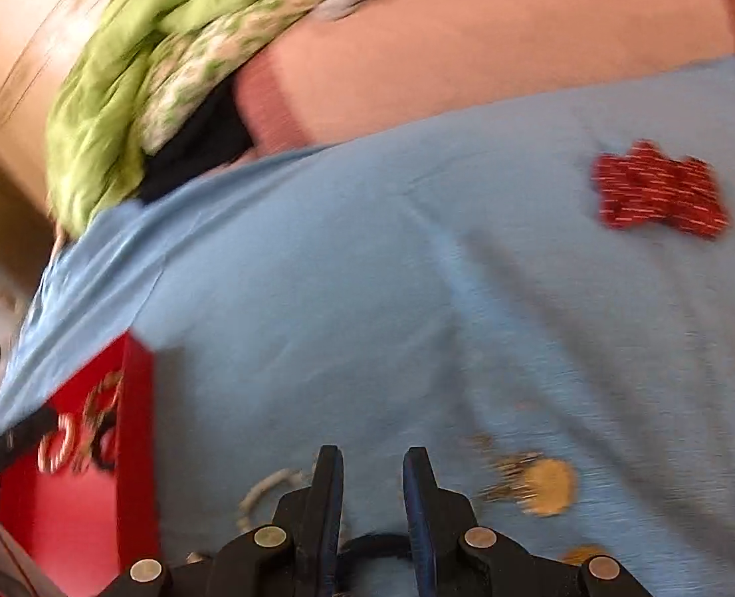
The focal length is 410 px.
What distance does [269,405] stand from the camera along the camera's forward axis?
240mm

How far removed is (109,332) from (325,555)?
0.456 meters

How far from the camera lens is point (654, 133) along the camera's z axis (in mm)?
271

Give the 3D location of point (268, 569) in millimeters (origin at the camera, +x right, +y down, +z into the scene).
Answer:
(-19, 51, 64)

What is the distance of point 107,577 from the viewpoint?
18.5cm

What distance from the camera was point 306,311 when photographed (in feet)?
0.941

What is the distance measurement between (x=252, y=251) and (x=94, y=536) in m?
0.290

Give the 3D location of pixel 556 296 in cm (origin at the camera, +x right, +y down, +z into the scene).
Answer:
(10.4, -0.4, 20.9)

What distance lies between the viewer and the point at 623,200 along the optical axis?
8.16 inches

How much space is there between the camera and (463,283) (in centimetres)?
24.3

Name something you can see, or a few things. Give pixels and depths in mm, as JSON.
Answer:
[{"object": "crumpled green quilt", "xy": [124, 94], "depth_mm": 545}]

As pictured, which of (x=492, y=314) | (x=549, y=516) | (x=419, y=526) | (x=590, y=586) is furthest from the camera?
(x=492, y=314)

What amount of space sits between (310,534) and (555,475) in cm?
11.9

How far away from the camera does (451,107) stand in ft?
1.521

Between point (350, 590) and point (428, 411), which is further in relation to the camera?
point (428, 411)

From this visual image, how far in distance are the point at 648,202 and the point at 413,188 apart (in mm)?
198

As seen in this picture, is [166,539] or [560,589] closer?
[560,589]

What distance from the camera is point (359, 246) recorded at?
0.314 metres
